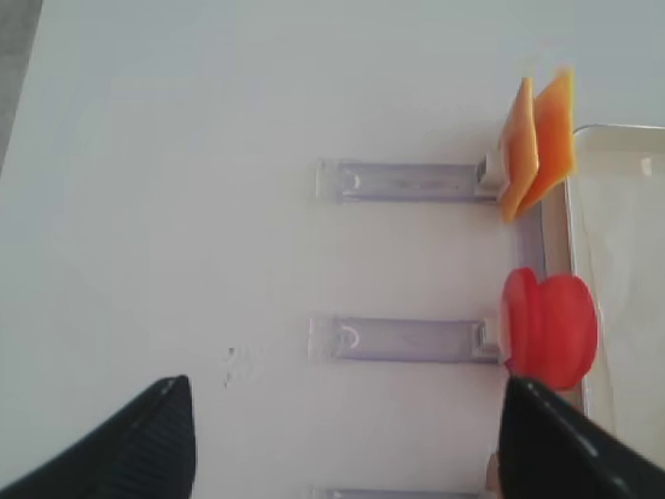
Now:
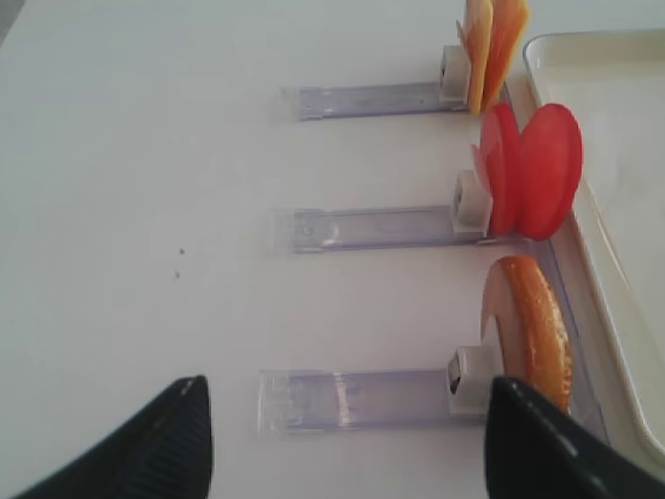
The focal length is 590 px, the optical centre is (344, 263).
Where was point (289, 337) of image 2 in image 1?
[326, 450]
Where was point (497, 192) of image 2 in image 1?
[517, 354]
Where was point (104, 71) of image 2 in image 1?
[144, 117]
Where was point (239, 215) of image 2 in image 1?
[282, 314]
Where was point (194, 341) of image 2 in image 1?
[247, 446]
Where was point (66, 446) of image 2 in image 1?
out of view
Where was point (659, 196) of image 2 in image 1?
[662, 326]
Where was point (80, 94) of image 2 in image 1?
[123, 147]
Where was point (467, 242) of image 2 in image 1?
[485, 362]
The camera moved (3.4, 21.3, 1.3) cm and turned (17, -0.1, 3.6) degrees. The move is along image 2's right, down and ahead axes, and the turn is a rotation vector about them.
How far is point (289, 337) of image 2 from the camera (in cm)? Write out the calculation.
Match in image 1: (326, 450)
Lens distortion: small
Without the rotation = (326, 450) rotated by (-17, 0.1, -3.6) degrees = (344, 671)
Shift in y = 671 − 337 = 334 px
Pixels from centre = 671 − 263 = 408 px
Depth = (focal length × move down − pixels from centre × move ahead) / shift = (590 × 21.3 − 408 × 1.3) / 334 = (12567 − 530.4) / 334 = 12036.6 / 334 = 36.0 cm
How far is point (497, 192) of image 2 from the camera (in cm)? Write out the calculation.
Match in image 1: (517, 354)
Lens distortion: small
Without the rotation = (517, 354) rotated by (-17, 0.1, -3.6) degrees = (546, 535)
Shift in y = 535 − 192 = 343 px
Pixels from centre = 535 − 263 = 272 px
Depth = (focal length × move down − pixels from centre × move ahead) / shift = (590 × 21.3 − 272 × 1.3) / 343 = (12567 − 353.6) / 343 = 12213.4 / 343 = 35.6 cm
